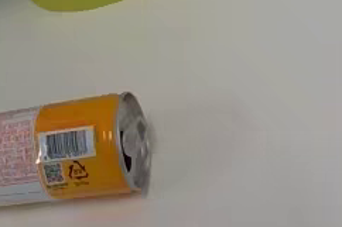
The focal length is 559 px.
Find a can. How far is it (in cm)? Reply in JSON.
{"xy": [28, 154], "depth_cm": 28.3}
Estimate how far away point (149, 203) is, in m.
0.295
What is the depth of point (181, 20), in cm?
39.4
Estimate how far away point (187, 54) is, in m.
0.368
